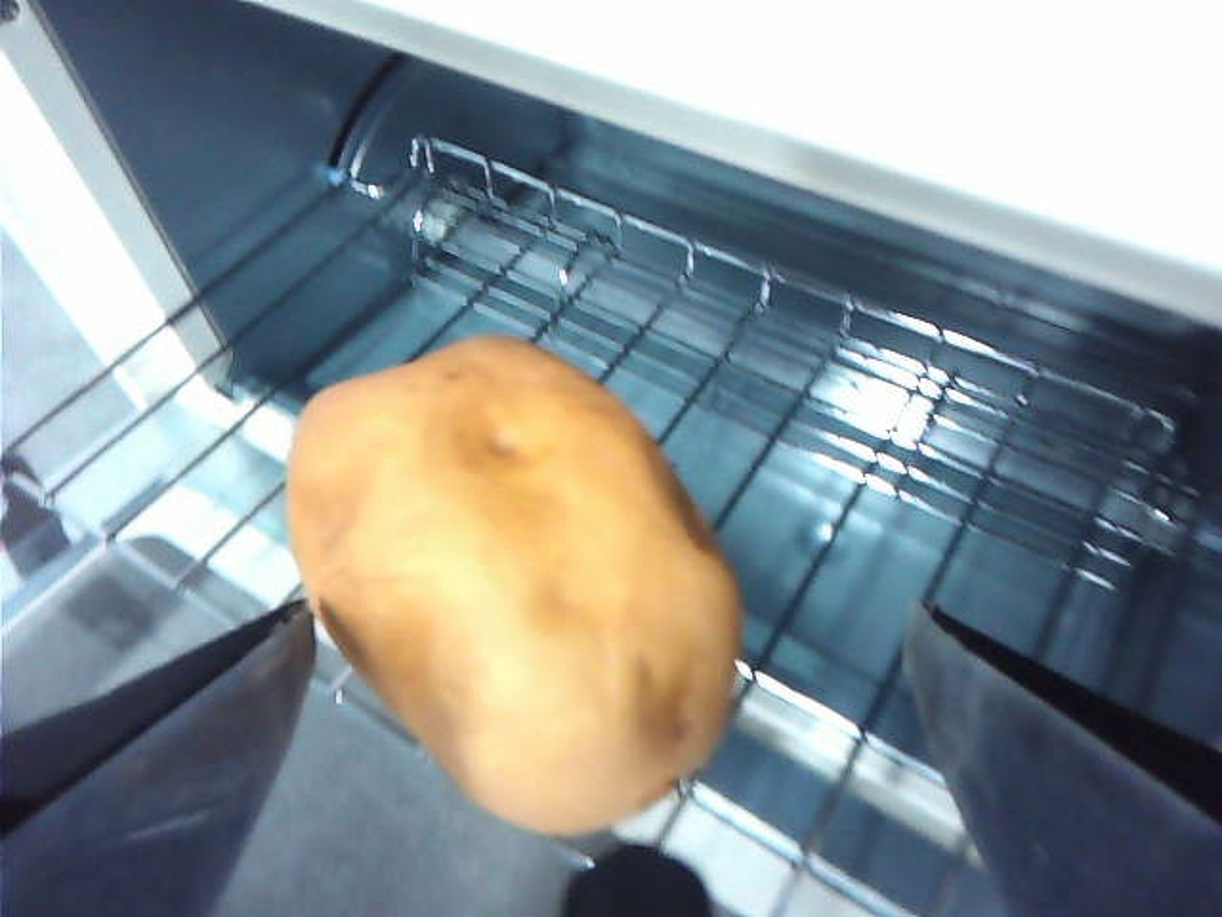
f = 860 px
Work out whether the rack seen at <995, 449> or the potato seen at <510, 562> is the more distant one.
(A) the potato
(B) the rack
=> (B) the rack
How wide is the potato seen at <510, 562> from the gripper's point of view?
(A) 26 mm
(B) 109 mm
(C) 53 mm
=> (C) 53 mm
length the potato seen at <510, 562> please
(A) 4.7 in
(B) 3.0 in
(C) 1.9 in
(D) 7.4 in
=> (B) 3.0 in
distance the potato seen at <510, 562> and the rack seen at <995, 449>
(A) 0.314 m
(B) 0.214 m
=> (B) 0.214 m
